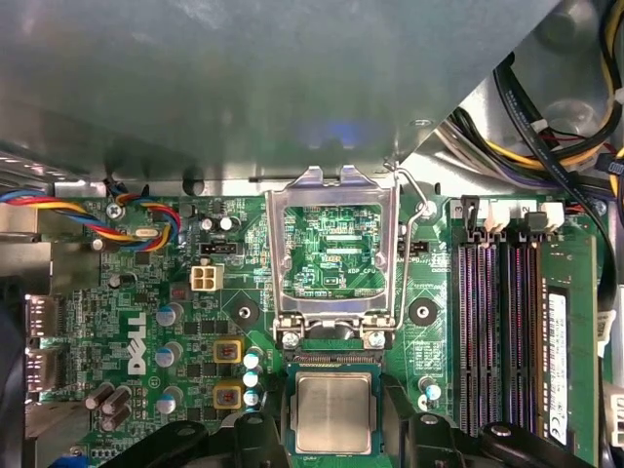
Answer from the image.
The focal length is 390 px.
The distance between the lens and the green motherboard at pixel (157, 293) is 16.6 centimetres.
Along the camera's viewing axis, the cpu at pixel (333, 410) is 15.2 centimetres out.
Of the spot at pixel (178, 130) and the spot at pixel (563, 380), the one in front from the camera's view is the spot at pixel (178, 130).
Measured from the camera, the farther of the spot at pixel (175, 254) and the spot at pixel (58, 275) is the spot at pixel (175, 254).
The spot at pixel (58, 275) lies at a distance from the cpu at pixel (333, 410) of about 11.6 centimetres.
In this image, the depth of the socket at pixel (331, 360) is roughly 15.5 centimetres.
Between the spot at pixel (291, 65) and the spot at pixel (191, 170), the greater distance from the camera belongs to the spot at pixel (191, 170).
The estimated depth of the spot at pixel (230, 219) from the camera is 15.5 centimetres.
